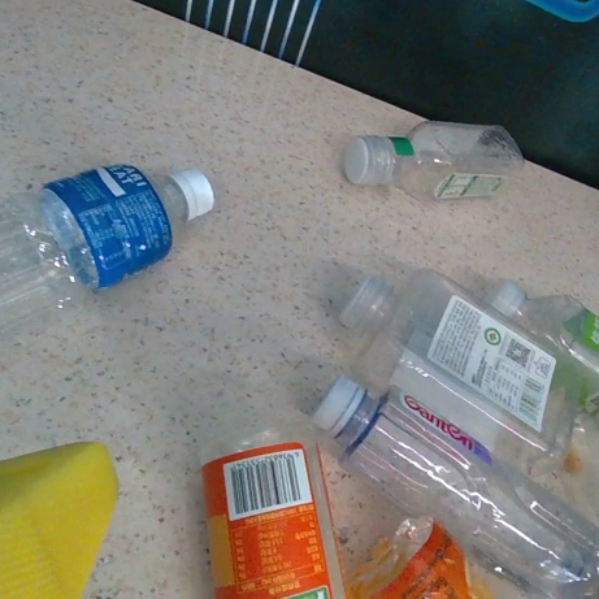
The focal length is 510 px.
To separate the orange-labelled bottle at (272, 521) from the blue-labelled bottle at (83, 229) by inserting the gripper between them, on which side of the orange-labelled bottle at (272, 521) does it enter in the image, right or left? left
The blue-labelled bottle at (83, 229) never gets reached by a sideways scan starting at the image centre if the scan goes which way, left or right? right
